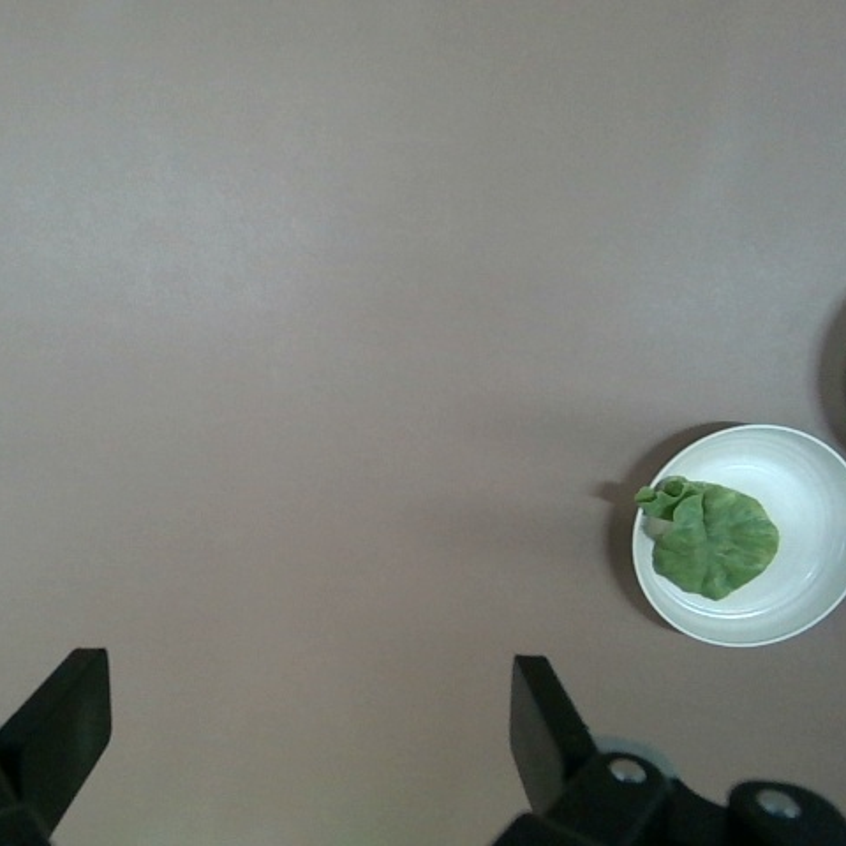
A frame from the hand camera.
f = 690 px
(1) Would a gripper entering from the left border of the photo reach the lettuce sooner than one entering from the right border?
Solution: no
(2) To keep a napkin apart from the lettuce, which side of the photo, right or left, should it be placed on?
Solution: left
